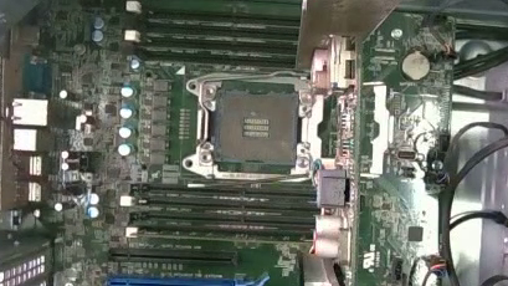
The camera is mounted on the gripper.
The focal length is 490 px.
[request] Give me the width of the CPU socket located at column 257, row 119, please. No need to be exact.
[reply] 0.09 meters
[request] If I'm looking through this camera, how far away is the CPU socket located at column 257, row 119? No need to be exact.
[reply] 0.35 meters
